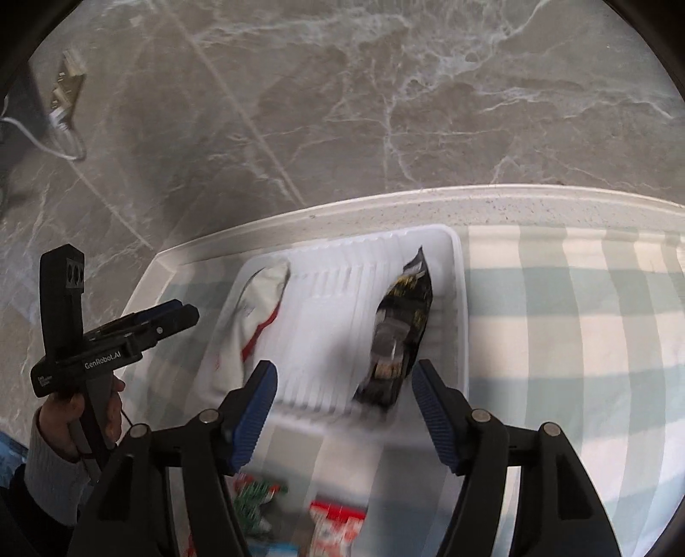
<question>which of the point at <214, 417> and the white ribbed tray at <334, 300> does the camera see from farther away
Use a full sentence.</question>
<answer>Of the point at <214, 417> and the white ribbed tray at <334, 300>, the more distant from the viewpoint is the white ribbed tray at <334, 300>.</answer>
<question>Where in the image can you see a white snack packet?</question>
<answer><252, 326></answer>
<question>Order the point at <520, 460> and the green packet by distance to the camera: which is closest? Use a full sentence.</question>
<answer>In the depth comparison of the point at <520, 460> and the green packet, the closer one is the point at <520, 460>.</answer>
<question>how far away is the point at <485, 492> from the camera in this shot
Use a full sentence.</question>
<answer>The z-distance from the camera to the point at <485, 492> is 42 mm.</answer>
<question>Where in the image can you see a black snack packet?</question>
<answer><397, 334></answer>
